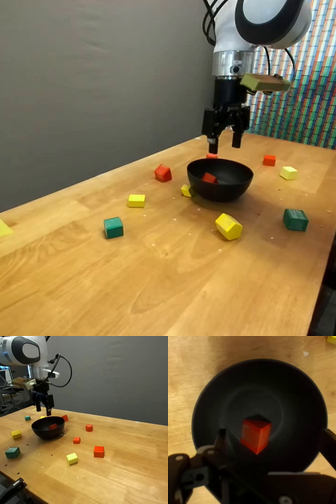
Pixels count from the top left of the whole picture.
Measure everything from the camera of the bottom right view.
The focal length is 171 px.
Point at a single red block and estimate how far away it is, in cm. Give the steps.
Position in the image: (255, 436)
Endpoints: (253, 451), (257, 420)
Size in pixels = sqrt((257 - 253)^2 + (451 - 420)^2) = 31 px
True size: about 5.0 cm
Distance = focal length * true size / size in pixels = 171 * 5.0 / 31 = 27.6 cm
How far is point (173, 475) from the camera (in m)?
0.090
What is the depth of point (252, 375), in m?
0.231
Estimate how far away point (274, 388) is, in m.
0.254
